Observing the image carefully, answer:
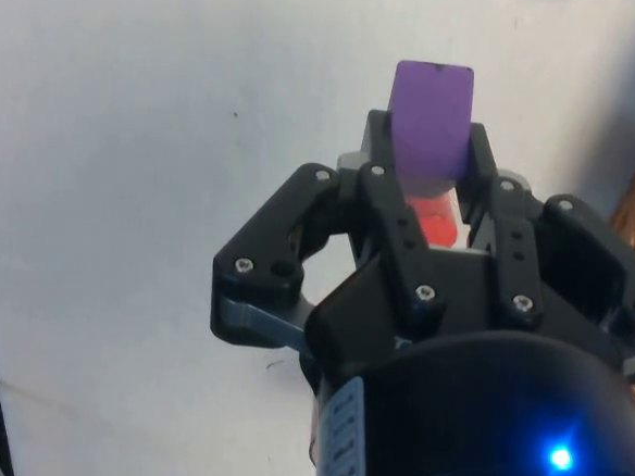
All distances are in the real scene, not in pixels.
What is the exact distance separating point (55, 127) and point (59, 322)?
173 millimetres

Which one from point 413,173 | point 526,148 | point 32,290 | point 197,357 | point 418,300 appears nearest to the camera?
point 418,300

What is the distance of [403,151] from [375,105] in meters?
0.20

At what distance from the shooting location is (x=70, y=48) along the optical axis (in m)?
0.39

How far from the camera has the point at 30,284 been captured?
49.7 centimetres

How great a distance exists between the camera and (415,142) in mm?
214

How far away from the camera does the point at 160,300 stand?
1.647ft

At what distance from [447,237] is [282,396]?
0.808 ft

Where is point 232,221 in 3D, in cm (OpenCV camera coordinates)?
(-5.9, -1.2, 45.6)

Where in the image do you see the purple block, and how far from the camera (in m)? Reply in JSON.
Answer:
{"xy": [430, 119], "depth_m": 0.214}

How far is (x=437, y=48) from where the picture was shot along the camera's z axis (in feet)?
1.24

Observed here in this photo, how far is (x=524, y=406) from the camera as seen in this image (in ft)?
0.34

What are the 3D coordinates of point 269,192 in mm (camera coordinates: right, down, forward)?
(-32, -30, 441)

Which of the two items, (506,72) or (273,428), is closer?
(506,72)

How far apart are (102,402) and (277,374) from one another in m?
0.16

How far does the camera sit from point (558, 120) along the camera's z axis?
0.40 m

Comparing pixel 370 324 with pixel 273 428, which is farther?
pixel 273 428

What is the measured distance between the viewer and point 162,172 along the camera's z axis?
0.43m
